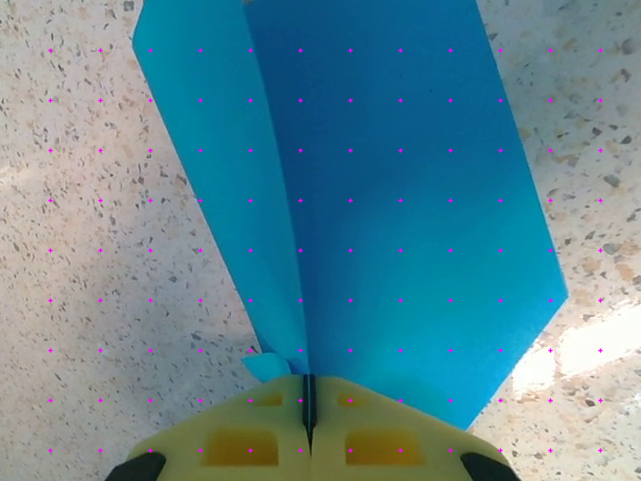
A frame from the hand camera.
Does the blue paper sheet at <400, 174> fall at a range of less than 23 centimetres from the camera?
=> Yes
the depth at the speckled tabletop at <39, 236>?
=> 22.1 centimetres
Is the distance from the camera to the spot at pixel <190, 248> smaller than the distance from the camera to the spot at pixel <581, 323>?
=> No
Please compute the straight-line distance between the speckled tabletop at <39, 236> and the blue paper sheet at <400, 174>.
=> 18.5 centimetres
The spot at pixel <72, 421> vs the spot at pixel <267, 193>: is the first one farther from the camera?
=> Yes
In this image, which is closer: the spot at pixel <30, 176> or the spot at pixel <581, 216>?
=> The spot at pixel <581, 216>
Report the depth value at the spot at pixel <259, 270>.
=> 15.9 centimetres
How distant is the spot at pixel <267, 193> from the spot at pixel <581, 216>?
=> 8.3 centimetres
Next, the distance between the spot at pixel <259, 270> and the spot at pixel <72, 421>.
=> 21.4 centimetres
